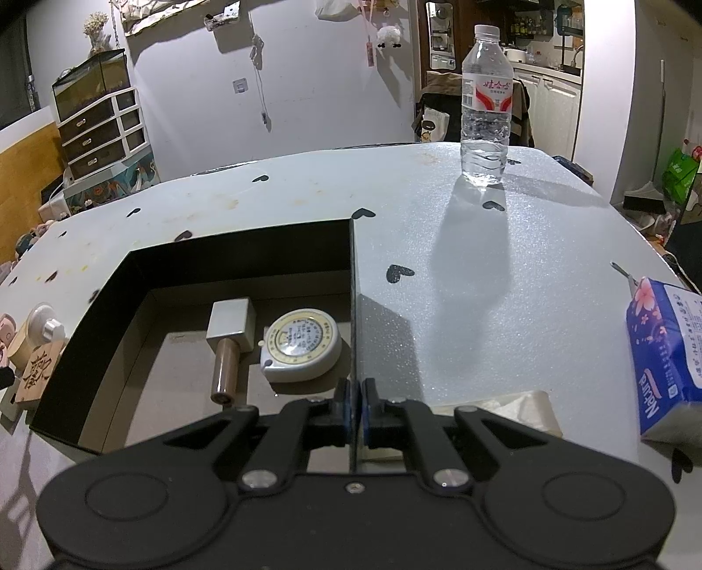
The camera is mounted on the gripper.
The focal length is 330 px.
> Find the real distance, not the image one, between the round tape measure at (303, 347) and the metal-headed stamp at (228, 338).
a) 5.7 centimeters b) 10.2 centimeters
a
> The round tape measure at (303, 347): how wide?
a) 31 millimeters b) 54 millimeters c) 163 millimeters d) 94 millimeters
b
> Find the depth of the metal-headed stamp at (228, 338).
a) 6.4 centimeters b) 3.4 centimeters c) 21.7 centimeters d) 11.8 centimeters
c
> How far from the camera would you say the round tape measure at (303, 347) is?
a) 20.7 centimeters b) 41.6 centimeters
a
